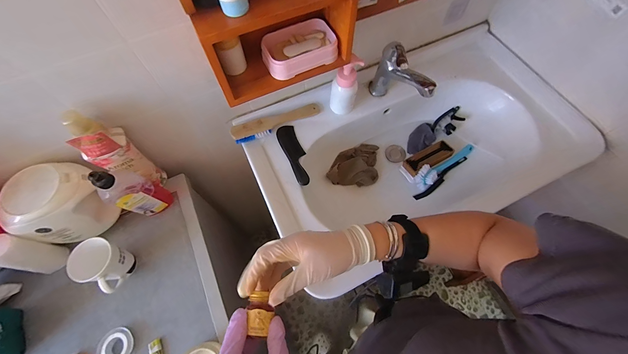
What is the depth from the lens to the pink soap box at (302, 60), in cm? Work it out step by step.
Opposite edges: (263, 61), (336, 36)
Physical span across the line of sight ≈ 14.6 cm
Apparent span = √((336 - 263)² + (61 - 36)²) = 77 px
Focal length ≈ 270 px
Distance = focal length × physical span / apparent span = 270 × 14.6 / 77 = 51.2 cm
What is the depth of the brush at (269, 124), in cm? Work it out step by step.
Opposite edges: (231, 136), (320, 110)
Physical span across the line of sight ≈ 23.8 cm
Apparent span = √((320 - 231)² + (136 - 110)²) = 93 px
Distance = focal length × physical span / apparent span = 270 × 23.8 / 93 = 69.1 cm
